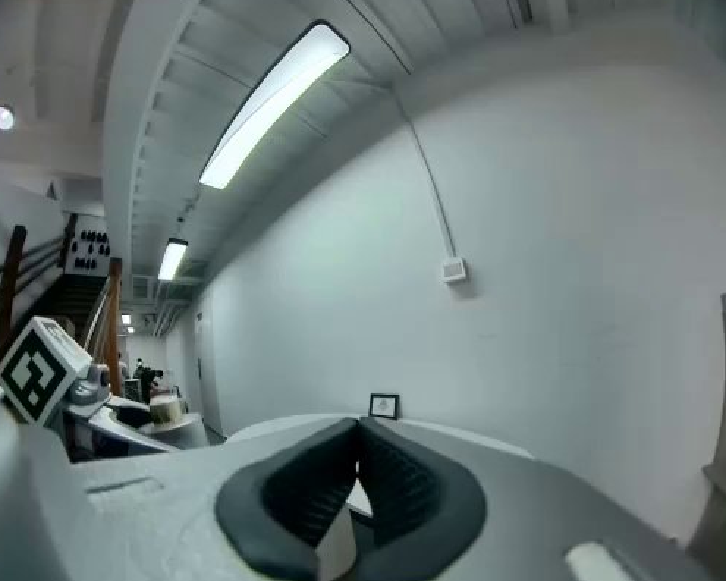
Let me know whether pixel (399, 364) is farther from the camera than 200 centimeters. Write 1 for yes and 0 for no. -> 0
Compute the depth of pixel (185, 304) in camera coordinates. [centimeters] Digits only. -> 346.7
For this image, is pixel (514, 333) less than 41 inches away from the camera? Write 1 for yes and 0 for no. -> 1
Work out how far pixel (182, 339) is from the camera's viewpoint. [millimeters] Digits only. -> 3828
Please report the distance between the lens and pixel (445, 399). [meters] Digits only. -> 0.797
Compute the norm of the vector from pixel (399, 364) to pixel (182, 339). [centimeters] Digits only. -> 496.3
